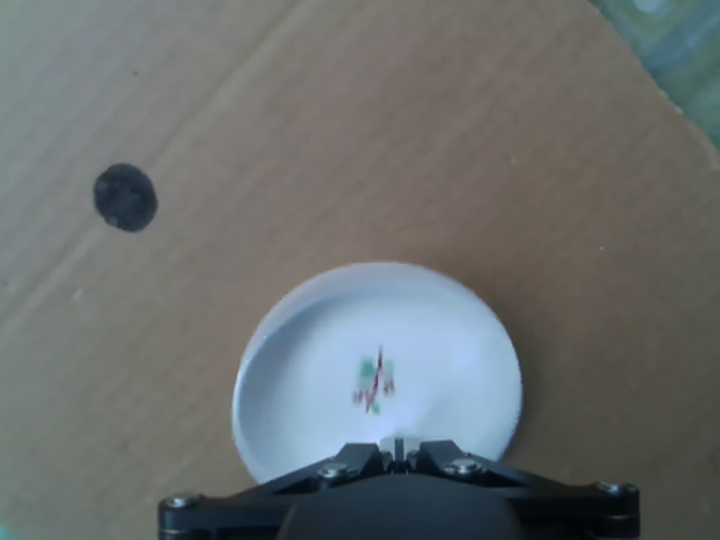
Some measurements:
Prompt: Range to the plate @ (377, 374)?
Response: 8.9 in

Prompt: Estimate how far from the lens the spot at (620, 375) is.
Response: 10.6 in

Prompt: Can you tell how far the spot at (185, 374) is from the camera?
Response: 10.2 in

